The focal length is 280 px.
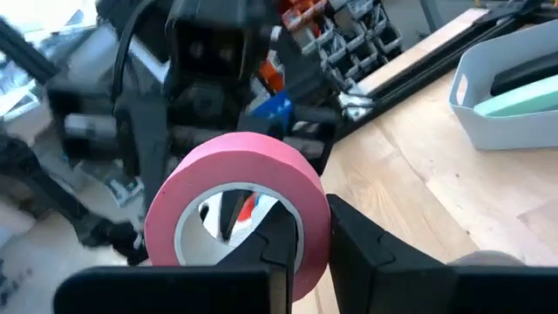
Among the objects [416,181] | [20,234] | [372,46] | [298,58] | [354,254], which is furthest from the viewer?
[20,234]

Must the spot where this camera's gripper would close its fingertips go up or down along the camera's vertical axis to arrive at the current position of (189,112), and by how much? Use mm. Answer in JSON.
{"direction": "up", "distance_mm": 49}

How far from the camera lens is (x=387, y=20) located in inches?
77.75

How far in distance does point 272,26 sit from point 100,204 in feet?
12.860

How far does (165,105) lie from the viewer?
0.168 meters

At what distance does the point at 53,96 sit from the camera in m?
0.166

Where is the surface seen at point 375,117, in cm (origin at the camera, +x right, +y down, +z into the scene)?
(18.9, -8.4, 56.1)

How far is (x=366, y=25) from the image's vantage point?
1.993m

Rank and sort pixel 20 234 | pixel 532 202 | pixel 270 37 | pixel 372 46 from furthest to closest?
pixel 20 234, pixel 372 46, pixel 532 202, pixel 270 37

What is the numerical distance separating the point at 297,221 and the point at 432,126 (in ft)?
1.448

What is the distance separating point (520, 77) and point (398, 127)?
0.181m

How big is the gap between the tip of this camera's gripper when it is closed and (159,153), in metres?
0.092

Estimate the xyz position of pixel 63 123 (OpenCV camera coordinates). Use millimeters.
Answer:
(-137, -23, 176)

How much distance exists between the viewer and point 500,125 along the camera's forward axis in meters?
0.316

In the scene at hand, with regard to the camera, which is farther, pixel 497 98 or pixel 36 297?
pixel 36 297

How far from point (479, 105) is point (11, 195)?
5378 millimetres

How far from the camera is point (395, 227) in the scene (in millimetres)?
363

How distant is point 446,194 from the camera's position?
0.353 metres

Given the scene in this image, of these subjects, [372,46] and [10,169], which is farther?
[372,46]

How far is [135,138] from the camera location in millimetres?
160

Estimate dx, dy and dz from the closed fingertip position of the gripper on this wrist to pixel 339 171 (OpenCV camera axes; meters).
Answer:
(0.098, 0.003, 0.405)

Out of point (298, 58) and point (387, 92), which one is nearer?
point (298, 58)

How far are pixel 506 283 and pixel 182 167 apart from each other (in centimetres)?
7.9

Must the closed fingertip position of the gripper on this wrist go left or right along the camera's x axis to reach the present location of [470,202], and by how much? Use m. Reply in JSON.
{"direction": "right", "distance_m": 0.211}

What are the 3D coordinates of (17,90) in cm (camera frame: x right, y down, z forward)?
(-312.5, -82.3, 332.6)

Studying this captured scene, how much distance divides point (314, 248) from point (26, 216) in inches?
211.99

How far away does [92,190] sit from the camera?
341.2cm
